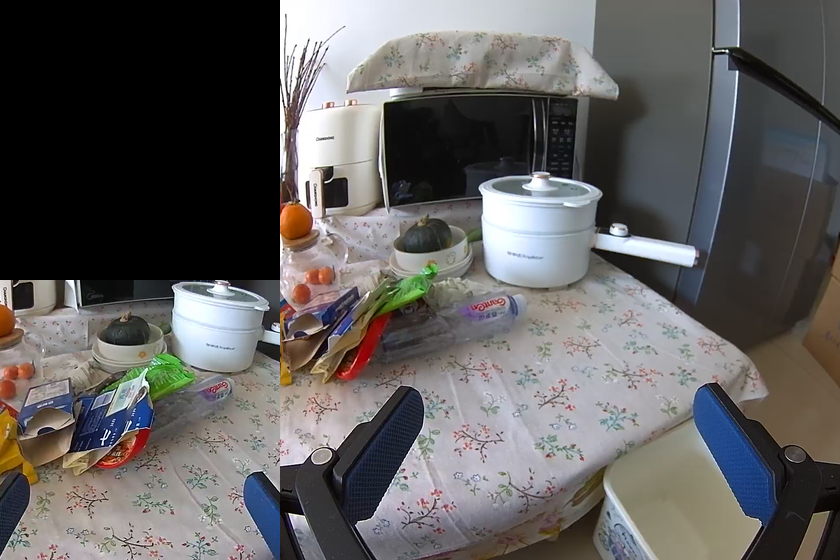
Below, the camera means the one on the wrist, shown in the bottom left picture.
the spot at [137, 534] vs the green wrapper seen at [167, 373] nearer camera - The spot at [137, 534]
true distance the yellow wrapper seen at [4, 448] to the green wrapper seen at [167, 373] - 25.9 cm
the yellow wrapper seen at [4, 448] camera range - 32.6 cm
